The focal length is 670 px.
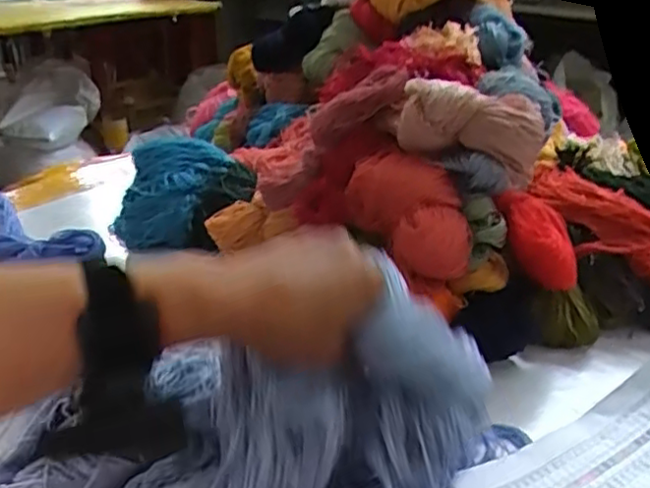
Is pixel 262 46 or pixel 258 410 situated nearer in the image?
pixel 258 410

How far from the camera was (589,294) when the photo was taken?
2.120 ft

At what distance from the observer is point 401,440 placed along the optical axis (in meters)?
0.398

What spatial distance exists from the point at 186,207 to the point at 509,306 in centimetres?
38.2

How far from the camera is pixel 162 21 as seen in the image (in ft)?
7.891

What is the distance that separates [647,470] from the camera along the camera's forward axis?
488 mm

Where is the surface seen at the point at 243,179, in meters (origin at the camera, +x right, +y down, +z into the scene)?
(-0.096, -0.076, 0.792)

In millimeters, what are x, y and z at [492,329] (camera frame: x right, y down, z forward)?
(147, 75, 595)

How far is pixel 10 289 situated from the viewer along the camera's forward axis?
0.944ft

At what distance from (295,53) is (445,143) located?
19.77 inches

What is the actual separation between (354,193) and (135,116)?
7.703 ft

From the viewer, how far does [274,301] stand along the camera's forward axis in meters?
0.372

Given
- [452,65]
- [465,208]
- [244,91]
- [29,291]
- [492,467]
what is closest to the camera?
[29,291]

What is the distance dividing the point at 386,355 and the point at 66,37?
2.174 meters

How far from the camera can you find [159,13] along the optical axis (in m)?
2.450

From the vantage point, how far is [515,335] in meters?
0.600

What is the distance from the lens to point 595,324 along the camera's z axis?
2.055 feet

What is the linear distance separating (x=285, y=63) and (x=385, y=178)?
0.519 meters

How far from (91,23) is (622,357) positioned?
6.569 feet

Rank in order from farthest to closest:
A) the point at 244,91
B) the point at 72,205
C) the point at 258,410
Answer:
the point at 244,91 > the point at 72,205 > the point at 258,410

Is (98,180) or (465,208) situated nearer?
(465,208)

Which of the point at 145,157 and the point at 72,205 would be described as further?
the point at 72,205

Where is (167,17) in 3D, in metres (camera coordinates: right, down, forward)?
(-0.569, -0.822, 2.431)
